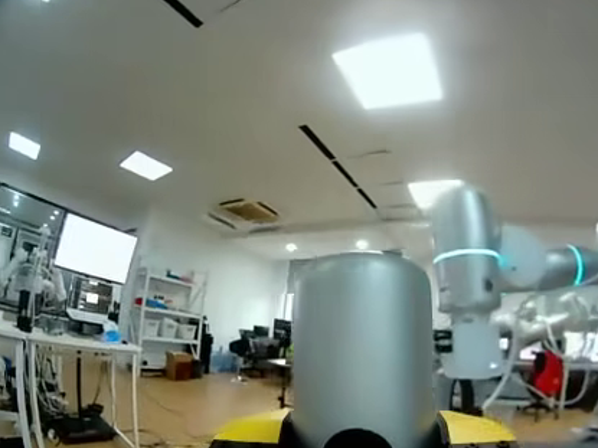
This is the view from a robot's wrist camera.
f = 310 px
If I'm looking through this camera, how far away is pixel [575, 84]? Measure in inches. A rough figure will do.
About 50 in.

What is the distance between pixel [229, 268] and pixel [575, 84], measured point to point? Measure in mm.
About 5506 mm.

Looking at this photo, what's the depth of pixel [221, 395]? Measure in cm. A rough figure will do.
About 337 cm.

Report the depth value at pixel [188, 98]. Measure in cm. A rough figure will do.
About 236 cm.

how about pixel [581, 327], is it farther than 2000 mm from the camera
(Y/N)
N.

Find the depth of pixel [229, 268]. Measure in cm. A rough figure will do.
About 549 cm.

